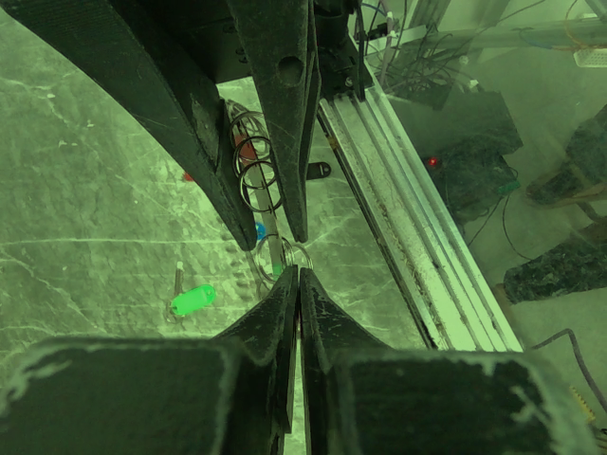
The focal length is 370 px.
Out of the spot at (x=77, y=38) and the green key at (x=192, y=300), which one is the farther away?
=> I'd go with the green key at (x=192, y=300).
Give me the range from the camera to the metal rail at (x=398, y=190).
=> Roughly 467 mm from the viewpoint.
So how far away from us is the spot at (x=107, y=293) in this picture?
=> Looks like 414 mm.
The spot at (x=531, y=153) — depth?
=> Estimated at 490 mm.
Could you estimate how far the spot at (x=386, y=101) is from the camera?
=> Around 500 mm.
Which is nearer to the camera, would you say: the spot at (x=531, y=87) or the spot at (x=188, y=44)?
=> Closer: the spot at (x=188, y=44)
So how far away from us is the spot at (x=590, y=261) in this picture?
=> It's roughly 448 mm from the lens.
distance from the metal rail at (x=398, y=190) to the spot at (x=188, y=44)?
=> About 385 mm, straight-line.
